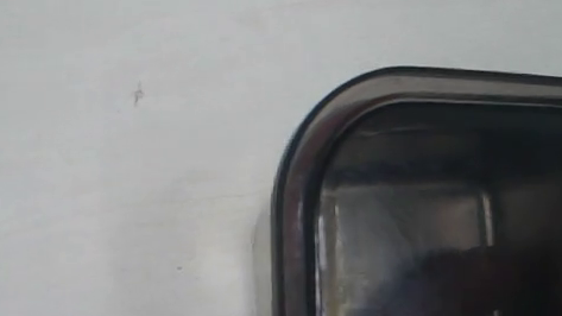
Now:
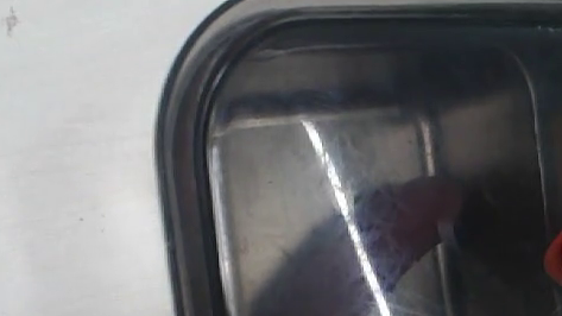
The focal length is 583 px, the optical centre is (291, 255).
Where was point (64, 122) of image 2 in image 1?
[174, 181]
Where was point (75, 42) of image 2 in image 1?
[190, 113]
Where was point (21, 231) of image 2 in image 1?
[127, 273]
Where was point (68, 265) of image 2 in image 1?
[163, 308]
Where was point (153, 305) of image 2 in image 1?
out of view
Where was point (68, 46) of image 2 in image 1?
[184, 117]
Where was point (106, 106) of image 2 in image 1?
[210, 169]
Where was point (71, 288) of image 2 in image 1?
out of view
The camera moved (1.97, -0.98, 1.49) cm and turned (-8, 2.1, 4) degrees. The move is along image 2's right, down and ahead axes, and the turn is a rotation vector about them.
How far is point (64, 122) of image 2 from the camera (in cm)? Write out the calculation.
Match in image 1: (174, 181)
Lens distortion: small
Corrected for the turn = (174, 181) rotated by (8, -2.1, -4) degrees = (140, 105)
Shift in x = 140 - 64 = 76 px
Pixels from centre = 140 - 291 = -151 px
Depth = (focal length * move right - pixels from centre * move ahead) / shift = (583 * 1.97 - (-151) * 1.49) / 76 = (1148.51 - (-224.99)) / 76 = 1373.5 / 76 = 18.1 cm
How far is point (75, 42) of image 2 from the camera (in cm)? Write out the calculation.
Match in image 1: (190, 113)
Lens distortion: small
Corrected for the turn = (190, 113) rotated by (8, -2.1, -4) degrees = (150, 30)
Shift in x = 150 - 75 = 75 px
Pixels from centre = 150 - 291 = -141 px
Depth = (focal length * move right - pixels from centre * move ahead) / shift = (583 * 1.97 - (-141) * 1.49) / 75 = (1148.51 - (-210.09)) / 75 = 1358.6 / 75 = 18.1 cm
